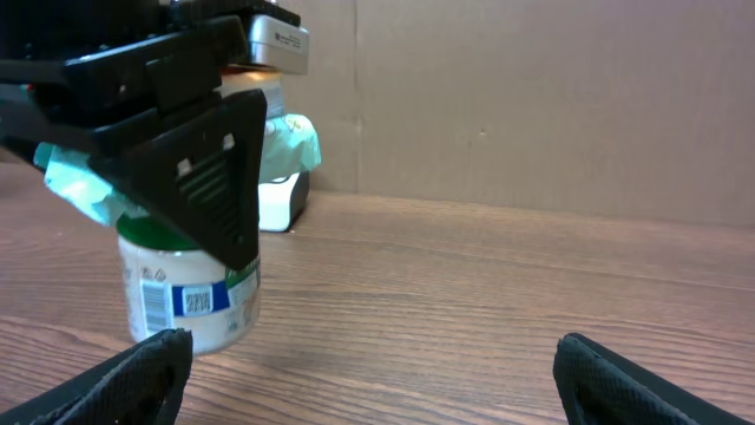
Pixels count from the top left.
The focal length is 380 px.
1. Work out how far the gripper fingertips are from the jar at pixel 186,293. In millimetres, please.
109
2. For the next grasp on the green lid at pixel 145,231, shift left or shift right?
left
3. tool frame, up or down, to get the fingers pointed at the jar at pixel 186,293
down
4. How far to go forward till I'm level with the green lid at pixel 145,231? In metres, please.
0.066
